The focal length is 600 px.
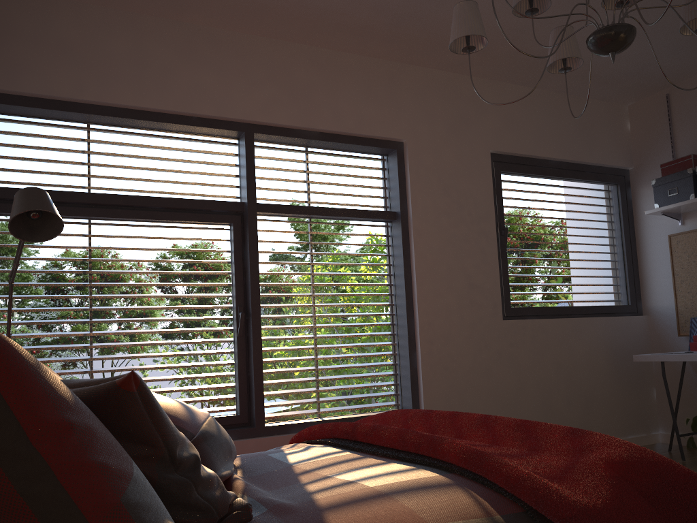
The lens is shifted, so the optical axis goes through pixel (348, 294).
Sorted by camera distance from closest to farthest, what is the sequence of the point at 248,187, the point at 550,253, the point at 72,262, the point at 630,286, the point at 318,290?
the point at 72,262, the point at 248,187, the point at 318,290, the point at 550,253, the point at 630,286

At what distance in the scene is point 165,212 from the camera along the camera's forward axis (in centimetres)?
358

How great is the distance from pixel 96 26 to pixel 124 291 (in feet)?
4.93

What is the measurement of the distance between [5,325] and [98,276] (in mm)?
530

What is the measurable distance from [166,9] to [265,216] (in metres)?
1.32

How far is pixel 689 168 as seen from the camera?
177 inches

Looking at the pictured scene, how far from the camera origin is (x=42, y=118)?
133 inches

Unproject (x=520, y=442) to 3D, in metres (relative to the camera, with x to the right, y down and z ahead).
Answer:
(0.53, 0.46, 1.87)

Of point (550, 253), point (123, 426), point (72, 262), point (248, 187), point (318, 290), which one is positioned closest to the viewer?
point (123, 426)

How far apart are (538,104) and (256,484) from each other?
408 centimetres

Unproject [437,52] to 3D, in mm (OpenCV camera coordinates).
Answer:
(612, -1670, 4151)

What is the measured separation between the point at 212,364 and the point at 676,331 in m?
3.71

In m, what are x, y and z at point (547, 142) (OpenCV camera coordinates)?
(1.60, -1.22, 4.83)

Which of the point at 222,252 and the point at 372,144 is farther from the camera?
the point at 372,144

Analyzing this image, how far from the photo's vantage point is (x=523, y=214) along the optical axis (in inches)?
187

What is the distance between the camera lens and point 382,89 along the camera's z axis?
165 inches

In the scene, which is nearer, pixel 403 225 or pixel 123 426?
pixel 123 426

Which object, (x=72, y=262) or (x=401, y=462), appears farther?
(x=72, y=262)

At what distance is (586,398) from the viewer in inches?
186

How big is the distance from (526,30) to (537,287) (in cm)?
187

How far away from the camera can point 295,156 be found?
4.04m

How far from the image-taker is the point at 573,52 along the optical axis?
267 cm

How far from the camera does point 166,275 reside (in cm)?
359
